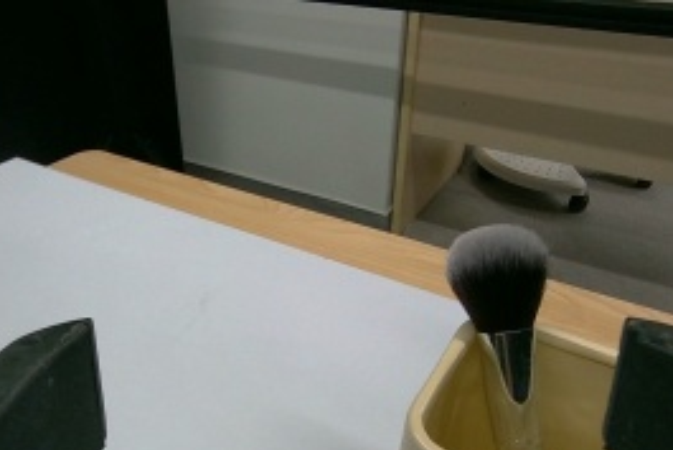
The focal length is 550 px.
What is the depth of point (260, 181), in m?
1.780
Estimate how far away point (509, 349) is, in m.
0.194
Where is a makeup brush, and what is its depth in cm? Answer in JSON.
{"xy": [496, 265], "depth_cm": 18.8}
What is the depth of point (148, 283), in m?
0.421
